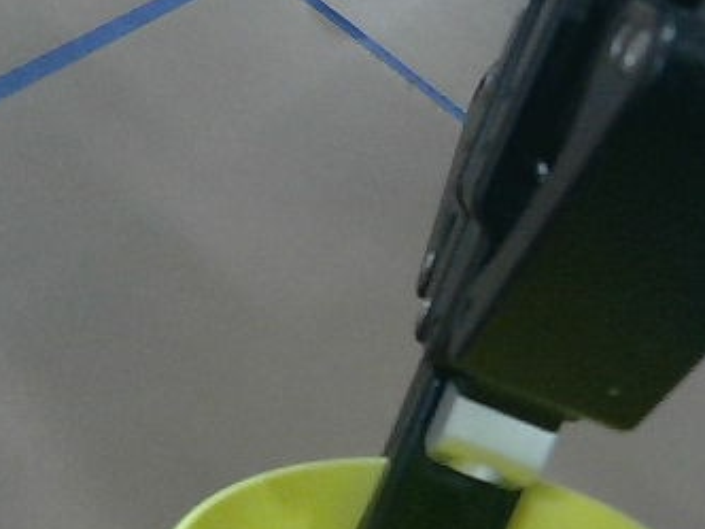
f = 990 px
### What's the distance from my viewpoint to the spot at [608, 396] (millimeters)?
148 mm

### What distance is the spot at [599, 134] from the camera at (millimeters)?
123 mm

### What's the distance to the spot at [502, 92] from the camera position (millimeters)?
175 mm

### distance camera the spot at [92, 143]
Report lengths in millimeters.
396 mm

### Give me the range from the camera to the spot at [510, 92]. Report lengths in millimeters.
167 mm

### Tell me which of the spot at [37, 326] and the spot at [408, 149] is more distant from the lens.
the spot at [408, 149]

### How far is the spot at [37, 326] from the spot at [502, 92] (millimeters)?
212 mm

